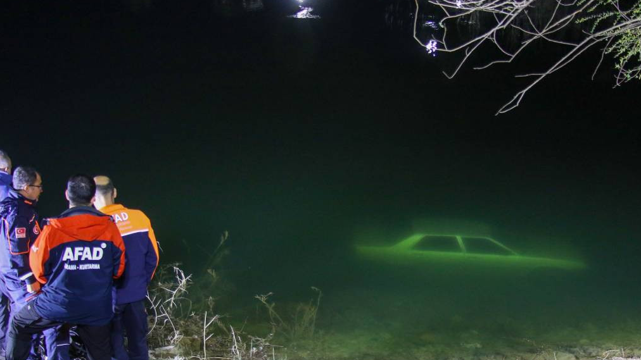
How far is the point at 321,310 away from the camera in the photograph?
336 inches

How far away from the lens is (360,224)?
38.2ft

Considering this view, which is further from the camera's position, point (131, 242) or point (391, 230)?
point (391, 230)

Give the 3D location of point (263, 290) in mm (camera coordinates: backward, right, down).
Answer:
(-8950, -813, 1597)

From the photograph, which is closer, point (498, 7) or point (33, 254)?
point (33, 254)

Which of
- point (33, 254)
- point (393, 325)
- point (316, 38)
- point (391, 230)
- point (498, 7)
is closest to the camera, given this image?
point (33, 254)

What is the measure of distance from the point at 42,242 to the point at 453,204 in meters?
9.91

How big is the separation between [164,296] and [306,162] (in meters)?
6.96

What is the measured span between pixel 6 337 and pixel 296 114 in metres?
14.0

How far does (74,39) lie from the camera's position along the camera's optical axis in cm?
2306

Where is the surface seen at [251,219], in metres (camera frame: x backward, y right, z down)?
(-11.55, -1.28, 0.73)

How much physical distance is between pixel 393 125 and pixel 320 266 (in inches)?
332

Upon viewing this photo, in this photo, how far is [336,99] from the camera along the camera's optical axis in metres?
19.3

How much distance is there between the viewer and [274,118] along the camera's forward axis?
17385 millimetres

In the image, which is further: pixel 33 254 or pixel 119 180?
pixel 119 180

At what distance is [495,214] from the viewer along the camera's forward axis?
12423 millimetres

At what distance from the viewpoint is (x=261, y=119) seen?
17.3 m

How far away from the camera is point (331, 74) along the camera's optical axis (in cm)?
2148

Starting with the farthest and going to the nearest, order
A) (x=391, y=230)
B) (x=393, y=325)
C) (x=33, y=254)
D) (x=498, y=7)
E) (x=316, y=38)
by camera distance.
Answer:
(x=316, y=38) → (x=391, y=230) → (x=393, y=325) → (x=498, y=7) → (x=33, y=254)

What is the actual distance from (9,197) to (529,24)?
73.5 feet

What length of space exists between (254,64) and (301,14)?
6246mm

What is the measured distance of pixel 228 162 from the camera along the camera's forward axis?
14.2m

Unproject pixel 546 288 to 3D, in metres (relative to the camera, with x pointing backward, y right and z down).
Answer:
(-9.47, 3.51, 1.68)
